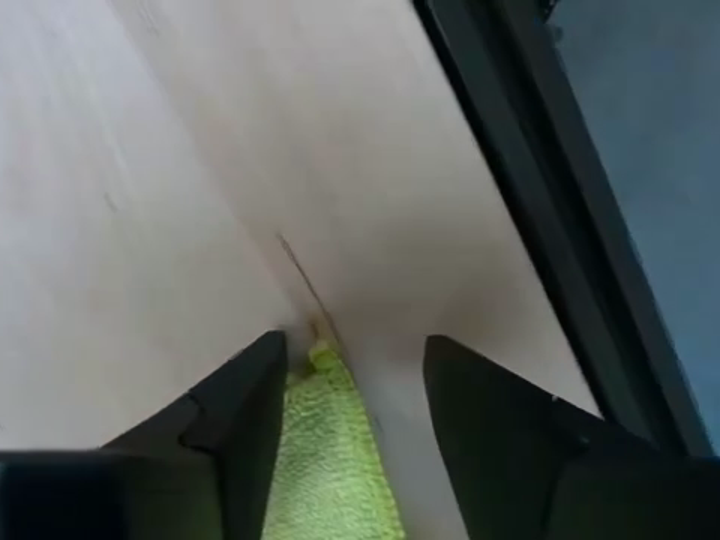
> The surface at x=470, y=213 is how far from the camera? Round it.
Approx. 11 centimeters
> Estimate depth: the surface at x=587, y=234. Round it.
Approx. 11 centimeters
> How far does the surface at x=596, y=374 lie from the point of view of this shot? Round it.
Approx. 12 centimeters
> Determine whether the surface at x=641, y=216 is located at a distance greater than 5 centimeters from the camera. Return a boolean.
True
